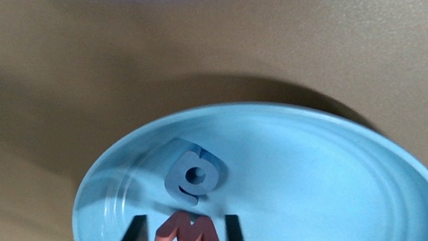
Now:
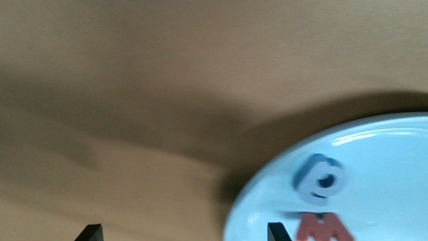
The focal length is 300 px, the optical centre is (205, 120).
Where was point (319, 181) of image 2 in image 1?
[187, 175]
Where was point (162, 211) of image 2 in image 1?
[24, 187]
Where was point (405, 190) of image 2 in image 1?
[284, 199]
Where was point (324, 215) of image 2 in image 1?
[197, 216]
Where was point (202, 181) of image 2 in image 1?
[66, 158]
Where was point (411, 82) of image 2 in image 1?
[292, 72]
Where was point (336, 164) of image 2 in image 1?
[208, 156]
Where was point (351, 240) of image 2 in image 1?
out of view
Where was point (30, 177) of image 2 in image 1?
out of view
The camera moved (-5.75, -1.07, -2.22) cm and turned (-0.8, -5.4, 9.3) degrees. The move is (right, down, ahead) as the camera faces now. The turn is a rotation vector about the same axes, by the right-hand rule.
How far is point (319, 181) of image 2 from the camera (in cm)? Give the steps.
In image 1: (187, 175)
Lens distortion: small
Without the rotation = (187, 175) rotated by (0.8, 5.4, -9.3) degrees = (224, 171)
Shift in x = 224 - 319 = -95 px
Pixels from centre = 224 - 205 = 19 px
Depth = (focal length · move right - pixels from centre · move ahead) / shift = (300 · (-5.75) - 19 · (-2.22)) / (-95) = (-1725 - (-42.18)) / (-95) = -1682.82 / (-95) = 17.7 cm
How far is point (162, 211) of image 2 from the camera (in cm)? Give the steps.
In image 1: (24, 187)
Lens distortion: small
Without the rotation = (24, 187) rotated by (0.8, 5.4, -9.3) degrees = (73, 204)
Shift in x = 73 - 162 = -89 px
Pixels from centre = 73 - 205 = -132 px
Depth = (focal length · move right - pixels from centre · move ahead) / shift = (300 · (-5.75) - (-132) · (-2.22)) / (-89) = (-1725 - 293.04) / (-89) = -2018.04 / (-89) = 22.7 cm
